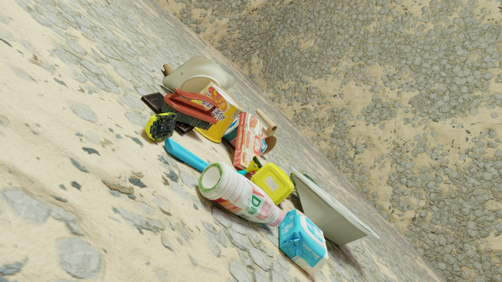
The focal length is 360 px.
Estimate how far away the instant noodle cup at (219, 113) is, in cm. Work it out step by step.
Edge pixels: (225, 90), (195, 131)
Actual span ≈ 13.2 cm
Apparent span = √((225 − 195)² + (131 − 90)²) = 51 px
Distance from the camera = focal length × actual span / apparent span = 360 × 13.2 / 51 = 93.2 cm
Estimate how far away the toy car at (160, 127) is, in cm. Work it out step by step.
Edge pixels: (145, 127), (174, 127)
Actual span ≈ 5.5 cm
Apparent span = 174 − 145 = 29 px
Distance from the camera = focal length × actual span / apparent span = 360 × 5.5 / 29 = 68.3 cm
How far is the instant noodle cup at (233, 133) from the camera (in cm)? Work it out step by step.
Edge pixels: (229, 126), (262, 153)
Actual span ≈ 12.1 cm
Apparent span = √((262 − 229)² + (153 − 126)²) = 43 px
Distance from the camera = focal length × actual span / apparent span = 360 × 12.1 / 43 = 101.3 cm
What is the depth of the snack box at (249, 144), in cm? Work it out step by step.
Edge pixels: (249, 112), (243, 169)
Actual span ≈ 15.0 cm
Apparent span = √((249 − 243)² + (169 − 112)²) = 57 px
Distance from the camera = focal length × actual span / apparent span = 360 × 15.0 / 57 = 94.7 cm
